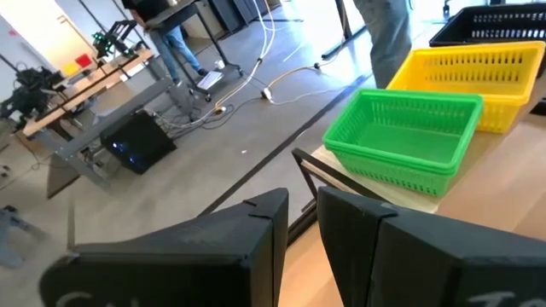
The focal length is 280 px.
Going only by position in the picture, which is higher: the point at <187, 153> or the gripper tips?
the point at <187, 153>
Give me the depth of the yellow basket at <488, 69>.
0.381 m
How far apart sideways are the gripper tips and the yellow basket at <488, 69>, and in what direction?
0.286 m to the right
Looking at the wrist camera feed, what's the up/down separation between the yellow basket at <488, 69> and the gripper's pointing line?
0.038 m up
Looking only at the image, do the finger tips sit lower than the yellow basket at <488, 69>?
yes
